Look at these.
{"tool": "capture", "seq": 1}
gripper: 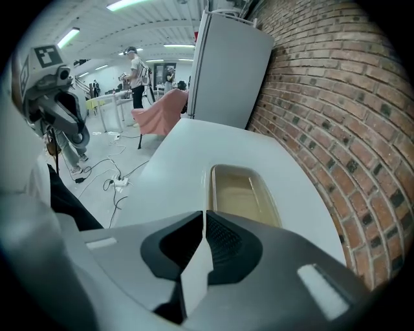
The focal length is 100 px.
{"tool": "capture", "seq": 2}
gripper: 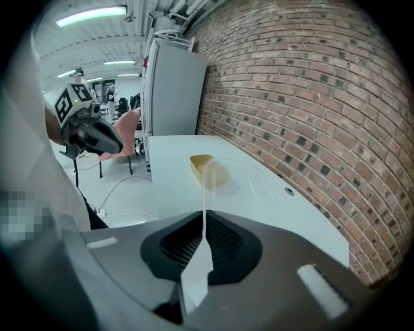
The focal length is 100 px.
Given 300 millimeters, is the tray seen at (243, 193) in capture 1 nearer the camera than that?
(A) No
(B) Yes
(B) Yes
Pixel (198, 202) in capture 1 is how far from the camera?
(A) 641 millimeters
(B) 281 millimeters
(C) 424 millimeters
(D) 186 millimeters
(D) 186 millimeters
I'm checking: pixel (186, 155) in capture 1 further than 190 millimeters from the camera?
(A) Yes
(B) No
(A) Yes
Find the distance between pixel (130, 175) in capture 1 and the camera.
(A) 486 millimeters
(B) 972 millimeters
(B) 972 millimeters
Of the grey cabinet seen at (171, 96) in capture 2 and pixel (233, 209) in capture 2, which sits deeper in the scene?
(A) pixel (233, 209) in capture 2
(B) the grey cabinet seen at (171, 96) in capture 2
(B) the grey cabinet seen at (171, 96) in capture 2
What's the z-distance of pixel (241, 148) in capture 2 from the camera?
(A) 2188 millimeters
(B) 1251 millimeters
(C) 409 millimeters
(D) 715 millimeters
(D) 715 millimeters
